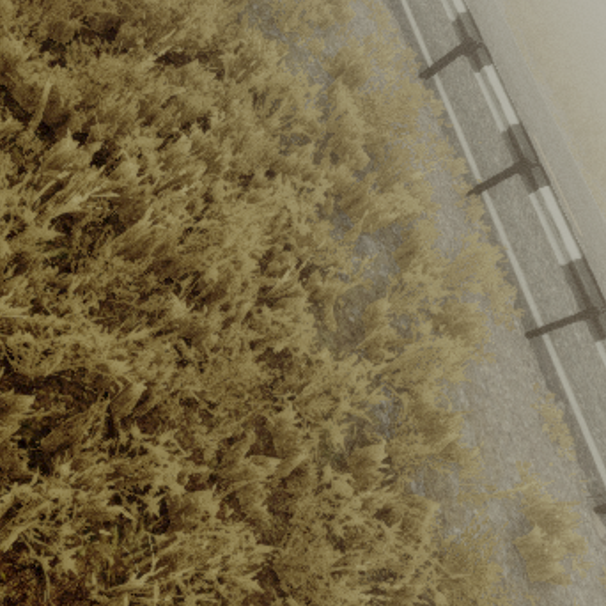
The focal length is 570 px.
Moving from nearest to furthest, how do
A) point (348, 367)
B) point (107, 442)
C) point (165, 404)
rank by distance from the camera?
point (107, 442), point (165, 404), point (348, 367)

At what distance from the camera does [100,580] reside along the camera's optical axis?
2.72m

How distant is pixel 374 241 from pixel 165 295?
7.72 feet

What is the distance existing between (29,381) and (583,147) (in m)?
17.5

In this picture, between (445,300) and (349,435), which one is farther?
(445,300)

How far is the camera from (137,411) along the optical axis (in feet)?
10.1

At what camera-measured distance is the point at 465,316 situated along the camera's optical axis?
17.6ft

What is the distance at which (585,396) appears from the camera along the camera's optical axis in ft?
23.4

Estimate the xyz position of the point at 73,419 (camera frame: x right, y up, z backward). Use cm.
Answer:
(-101, -50, -262)

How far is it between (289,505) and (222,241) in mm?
1675

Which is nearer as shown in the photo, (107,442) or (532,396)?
(107,442)

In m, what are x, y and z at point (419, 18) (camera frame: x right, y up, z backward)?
(1.89, 4.62, -8.72)

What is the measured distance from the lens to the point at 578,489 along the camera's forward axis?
631 centimetres

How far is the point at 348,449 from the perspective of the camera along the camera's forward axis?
4.14 meters

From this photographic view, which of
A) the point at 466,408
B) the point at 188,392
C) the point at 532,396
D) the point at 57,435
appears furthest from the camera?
the point at 532,396

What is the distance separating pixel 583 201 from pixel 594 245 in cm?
166

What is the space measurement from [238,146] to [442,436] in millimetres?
2709

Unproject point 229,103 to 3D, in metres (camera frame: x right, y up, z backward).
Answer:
(-0.57, 1.57, -4.34)

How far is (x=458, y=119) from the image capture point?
8.06 m

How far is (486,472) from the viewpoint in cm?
508

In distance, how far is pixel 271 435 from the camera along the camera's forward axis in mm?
3752

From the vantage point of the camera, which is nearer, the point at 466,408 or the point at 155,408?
the point at 155,408

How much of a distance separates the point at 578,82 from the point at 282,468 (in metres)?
22.2
